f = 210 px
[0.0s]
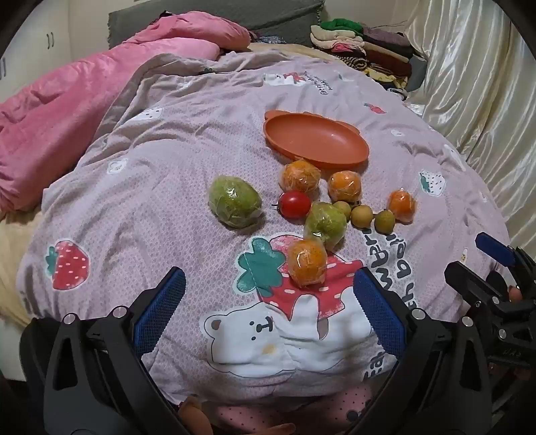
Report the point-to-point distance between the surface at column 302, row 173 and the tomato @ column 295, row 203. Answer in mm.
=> Approximately 34 millimetres
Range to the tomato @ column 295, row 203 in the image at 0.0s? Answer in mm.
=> Approximately 204 millimetres
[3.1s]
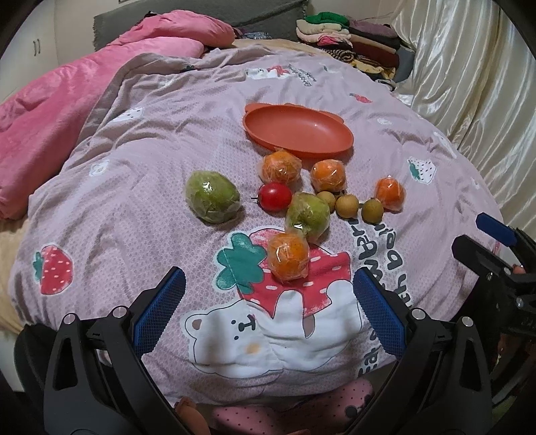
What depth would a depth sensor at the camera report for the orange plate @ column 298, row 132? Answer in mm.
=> Approximately 289 millimetres
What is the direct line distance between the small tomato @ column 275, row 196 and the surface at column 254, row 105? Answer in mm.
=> Approximately 182 millimetres
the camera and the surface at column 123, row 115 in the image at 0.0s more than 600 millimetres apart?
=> No
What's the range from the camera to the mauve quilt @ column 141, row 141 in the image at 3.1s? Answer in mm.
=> Approximately 250 millimetres
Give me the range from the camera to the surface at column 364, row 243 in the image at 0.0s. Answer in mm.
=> Approximately 202 millimetres
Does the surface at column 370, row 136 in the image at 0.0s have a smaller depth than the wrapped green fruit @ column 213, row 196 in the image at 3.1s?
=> No
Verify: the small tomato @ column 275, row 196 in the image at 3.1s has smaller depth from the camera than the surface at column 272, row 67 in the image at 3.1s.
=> Yes
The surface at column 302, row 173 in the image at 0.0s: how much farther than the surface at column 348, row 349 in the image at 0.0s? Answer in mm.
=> Approximately 68 millimetres
